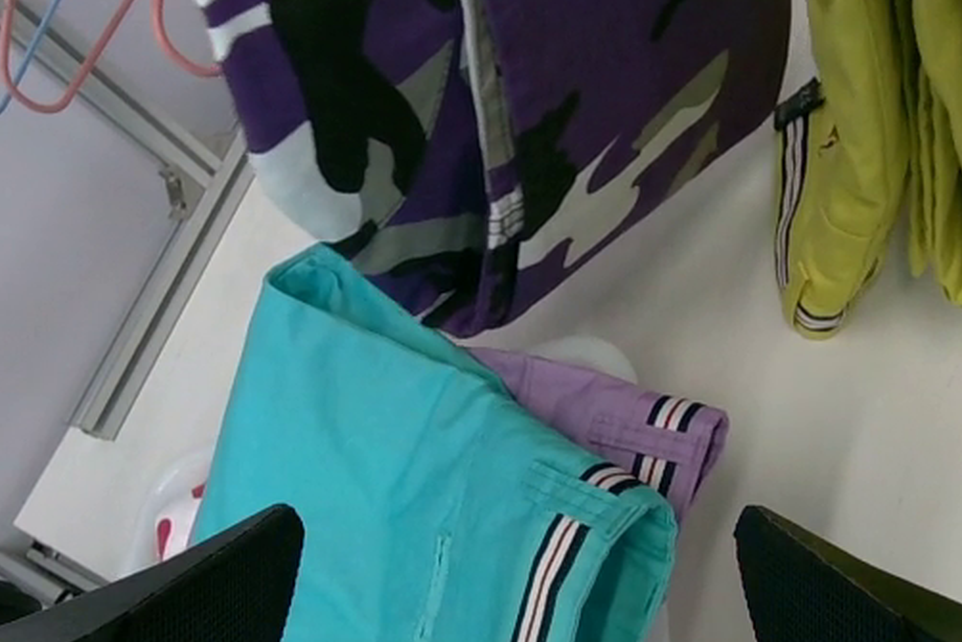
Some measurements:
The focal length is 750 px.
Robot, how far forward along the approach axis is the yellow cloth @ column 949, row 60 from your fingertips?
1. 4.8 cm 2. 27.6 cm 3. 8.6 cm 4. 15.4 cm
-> 4.
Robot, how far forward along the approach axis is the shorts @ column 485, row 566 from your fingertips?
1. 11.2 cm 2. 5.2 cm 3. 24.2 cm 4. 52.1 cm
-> 2.
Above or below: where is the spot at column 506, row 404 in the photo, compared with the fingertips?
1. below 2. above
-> 2.
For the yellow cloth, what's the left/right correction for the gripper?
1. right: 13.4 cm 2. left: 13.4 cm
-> 1.
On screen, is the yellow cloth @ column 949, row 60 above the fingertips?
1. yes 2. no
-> 1.
